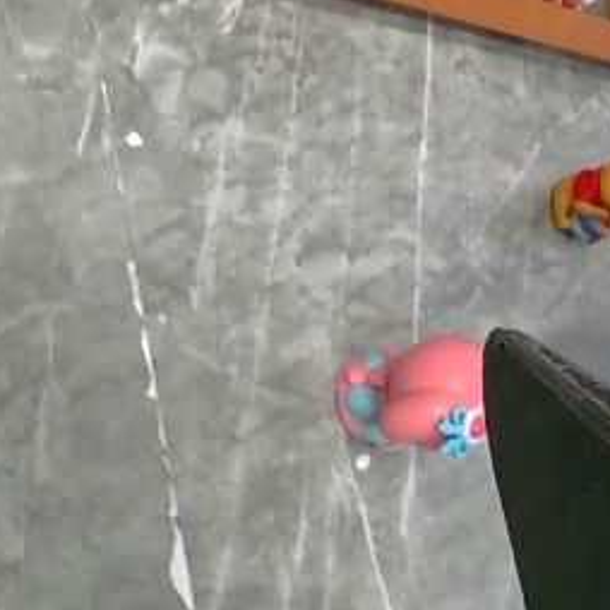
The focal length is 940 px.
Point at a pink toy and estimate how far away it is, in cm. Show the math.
Pixel: (416, 397)
Opposite edges: (410, 349), (410, 445)
Size in pixels = 445 - 349 = 96 px
Real size ≈ 3.2 cm
Depth = focal length * real size / size in pixels = 940 * 3.2 / 96 = 31.3 cm
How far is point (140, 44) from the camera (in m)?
0.332
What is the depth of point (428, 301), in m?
0.391
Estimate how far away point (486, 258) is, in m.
0.425
